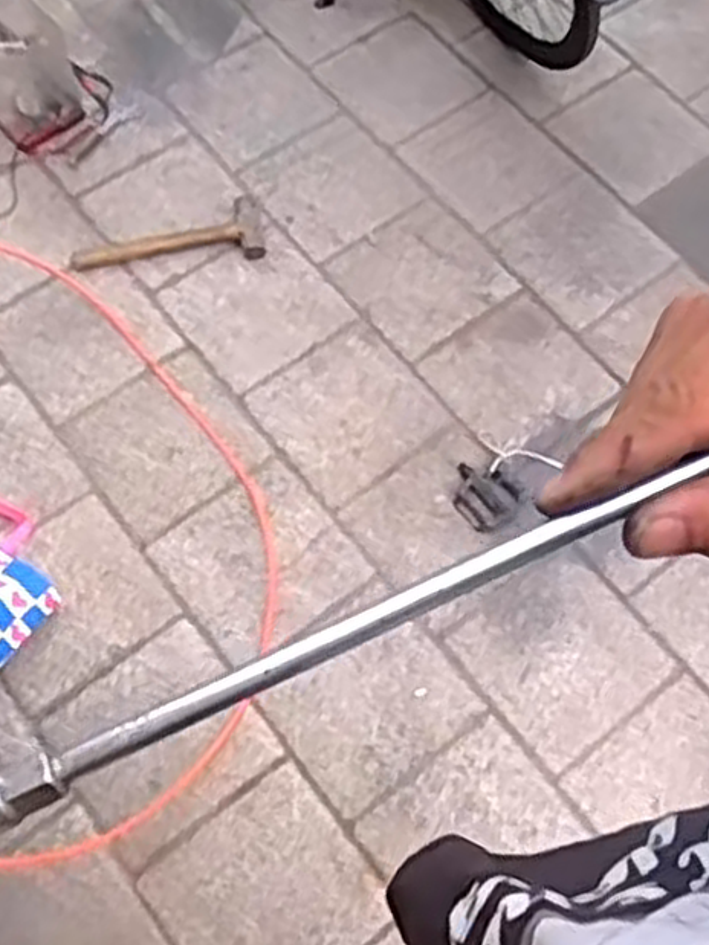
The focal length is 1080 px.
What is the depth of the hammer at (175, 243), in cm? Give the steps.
Opposite edges: (75, 271), (259, 207)
Actual size across the view ≈ 32.4 cm
Size in the image = sqrt((259 - 75)^2 + (271 - 207)^2) = 195 px
Distance = focal length * actual size / size in the image = 1080 * 32.4 / 195 = 179.4 cm
